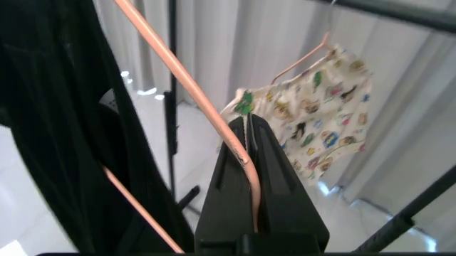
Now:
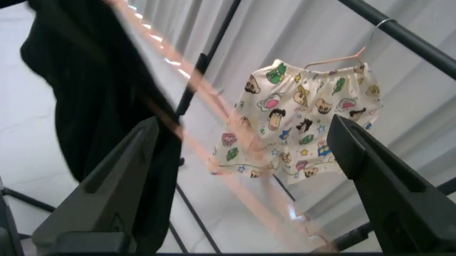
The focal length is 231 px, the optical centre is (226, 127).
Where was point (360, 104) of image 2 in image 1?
[347, 85]
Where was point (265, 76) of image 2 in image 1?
[234, 112]
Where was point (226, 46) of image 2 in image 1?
[190, 55]
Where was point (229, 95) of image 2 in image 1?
[214, 100]
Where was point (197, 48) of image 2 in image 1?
[164, 68]
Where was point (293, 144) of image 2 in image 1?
[296, 150]
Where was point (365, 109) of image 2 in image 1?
[355, 86]
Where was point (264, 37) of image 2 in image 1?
[222, 31]
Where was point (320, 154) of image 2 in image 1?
[328, 145]
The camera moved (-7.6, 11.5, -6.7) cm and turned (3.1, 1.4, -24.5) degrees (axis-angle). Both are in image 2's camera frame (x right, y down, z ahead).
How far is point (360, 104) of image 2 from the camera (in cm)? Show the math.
In image 1: (347, 85)
Lens distortion: small
Without the rotation = (347, 85) rotated by (-3.1, -1.4, 24.5) degrees = (344, 150)
Shift in y = 150 - 104 = 46 px
Pixels from centre = 150 - 127 = 23 px
Depth = (focal length × move down - pixels from centre × move ahead) / shift = (231 × 11.5 - 23 × (-6.7)) / 46 = (2656.5 - (-154.1)) / 46 = 2810.6 / 46 = 61.1 cm
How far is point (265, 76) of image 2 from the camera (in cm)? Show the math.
In image 1: (234, 112)
Lens distortion: small
Without the rotation = (234, 112) rotated by (-3.1, -1.4, 24.5) degrees = (231, 128)
Shift in y = 128 - 76 = 52 px
Pixels from centre = 128 - 127 = 1 px
Depth = (focal length × move down - pixels from centre × move ahead) / shift = (231 × 11.5 - 1 × (-6.7)) / 52 = (2656.5 - (-6.7)) / 52 = 2663.2 / 52 = 51.2 cm
